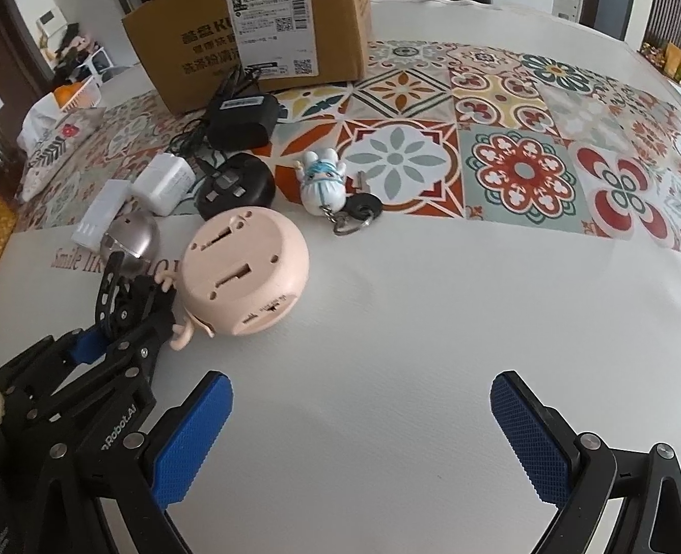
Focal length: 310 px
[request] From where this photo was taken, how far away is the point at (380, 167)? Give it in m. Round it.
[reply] about 0.20 m
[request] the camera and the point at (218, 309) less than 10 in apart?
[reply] yes
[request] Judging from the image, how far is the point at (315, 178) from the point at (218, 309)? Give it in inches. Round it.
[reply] about 3 in
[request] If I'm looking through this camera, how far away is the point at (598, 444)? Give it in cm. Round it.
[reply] about 5 cm
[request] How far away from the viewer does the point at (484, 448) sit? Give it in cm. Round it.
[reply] about 12 cm
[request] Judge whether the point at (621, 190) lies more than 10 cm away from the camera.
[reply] yes
